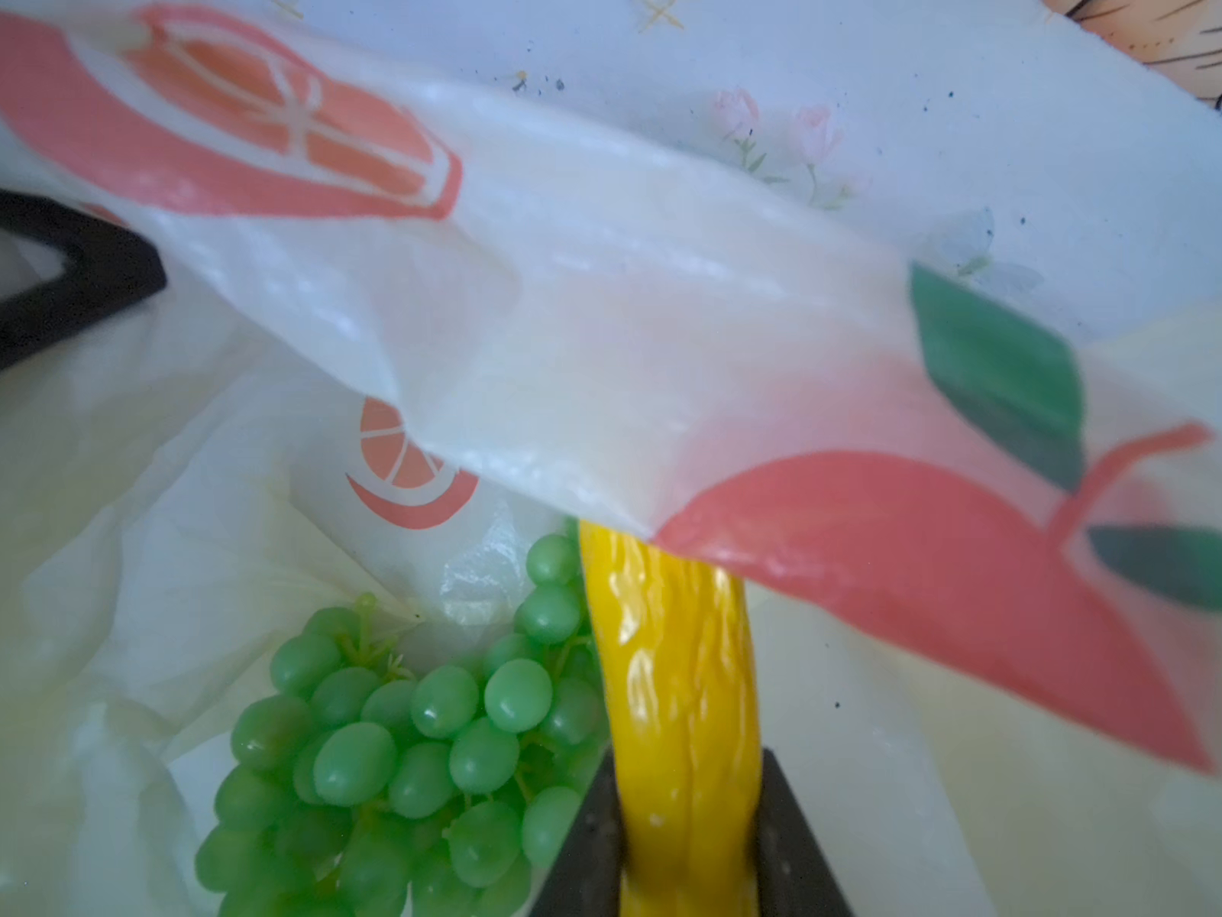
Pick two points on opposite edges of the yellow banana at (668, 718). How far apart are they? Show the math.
Physical span ~ 2.1 cm
Edge pixels: (610, 725), (758, 708)
Span in pixels = sqrt((758 - 610)**2 + (725 - 708)**2) = 149 px
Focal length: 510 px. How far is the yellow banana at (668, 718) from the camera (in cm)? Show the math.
Distance = focal length * physical span / span in pixels = 510 * 2.1 / 149 = 7.2 cm
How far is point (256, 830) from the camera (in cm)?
13.0
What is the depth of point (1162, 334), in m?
0.211
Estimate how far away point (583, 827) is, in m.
0.073
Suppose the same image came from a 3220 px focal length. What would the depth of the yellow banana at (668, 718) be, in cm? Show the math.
Distance = focal length * physical span / span in pixels = 3220 * 2.1 / 149 = 45.4 cm
